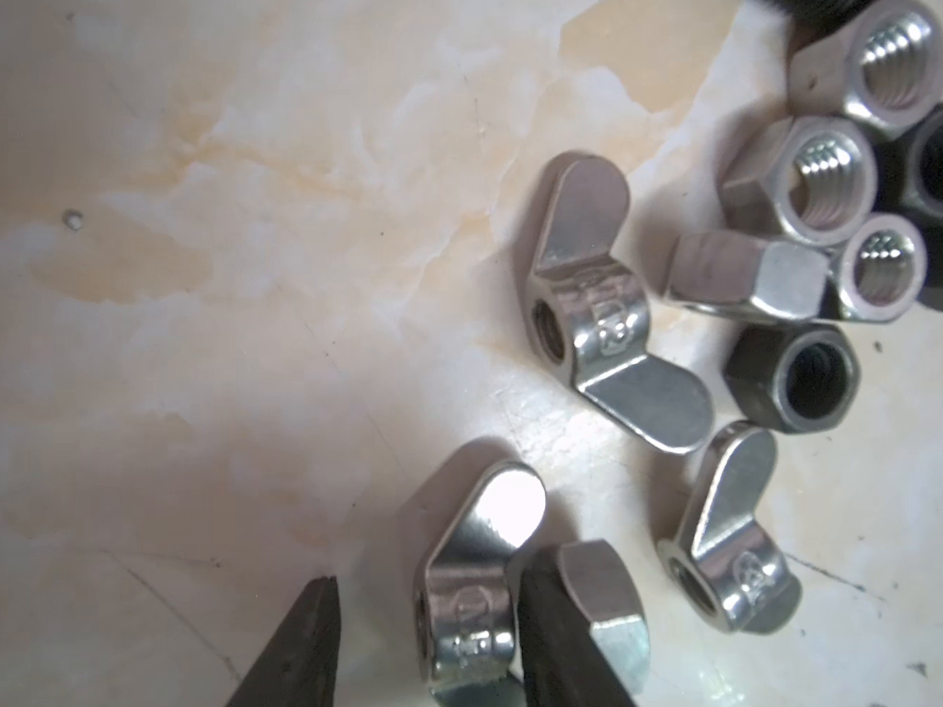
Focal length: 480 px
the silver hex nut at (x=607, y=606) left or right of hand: Right.
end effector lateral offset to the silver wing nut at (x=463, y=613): Right by 8 mm.
